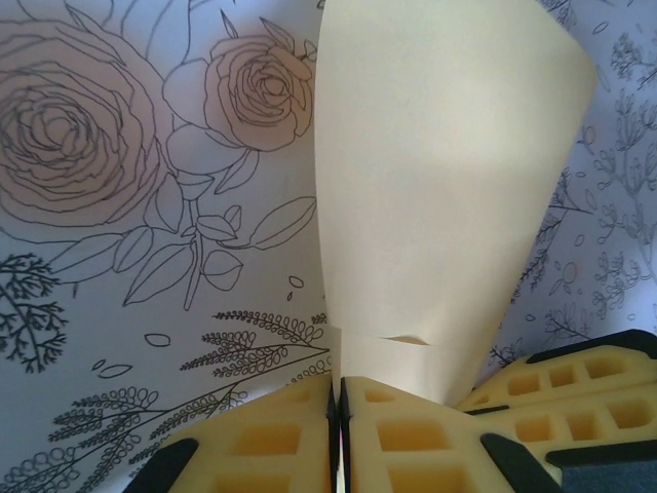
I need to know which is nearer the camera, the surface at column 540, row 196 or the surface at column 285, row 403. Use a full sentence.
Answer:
Out of the surface at column 540, row 196 and the surface at column 285, row 403, closest to the camera is the surface at column 285, row 403.
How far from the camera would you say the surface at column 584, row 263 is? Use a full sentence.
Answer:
The camera is separated from the surface at column 584, row 263 by 16.5 cm.
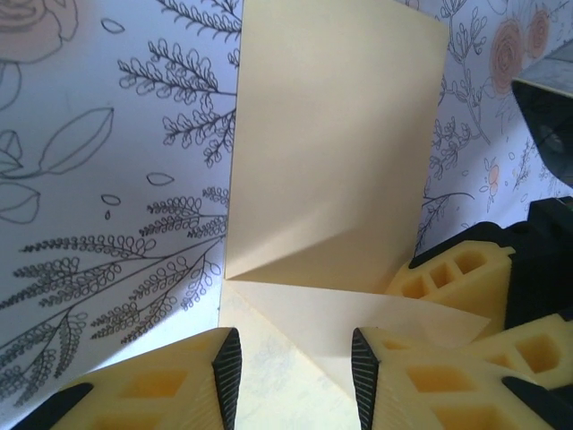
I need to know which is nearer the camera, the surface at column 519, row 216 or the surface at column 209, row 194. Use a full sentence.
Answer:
Out of the surface at column 519, row 216 and the surface at column 209, row 194, closest to the camera is the surface at column 209, row 194.
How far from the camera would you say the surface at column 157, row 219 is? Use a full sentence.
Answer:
The camera is separated from the surface at column 157, row 219 by 9.5 cm.
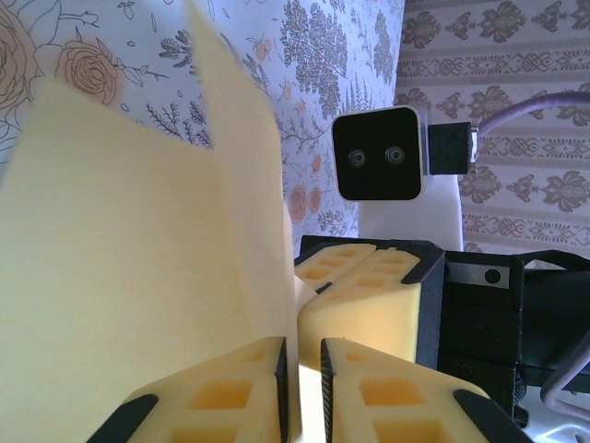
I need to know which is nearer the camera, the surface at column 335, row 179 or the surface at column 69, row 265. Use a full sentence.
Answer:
Out of the surface at column 335, row 179 and the surface at column 69, row 265, closest to the camera is the surface at column 69, row 265.
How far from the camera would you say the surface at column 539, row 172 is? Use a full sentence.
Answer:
The camera is separated from the surface at column 539, row 172 by 59.4 cm.
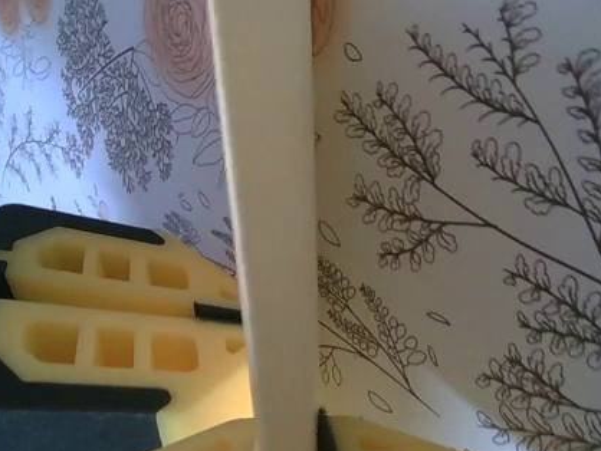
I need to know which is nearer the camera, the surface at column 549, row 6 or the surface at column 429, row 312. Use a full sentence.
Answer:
Out of the surface at column 549, row 6 and the surface at column 429, row 312, closest to the camera is the surface at column 549, row 6.
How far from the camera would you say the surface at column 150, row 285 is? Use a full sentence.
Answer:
The camera is separated from the surface at column 150, row 285 by 12.7 cm.
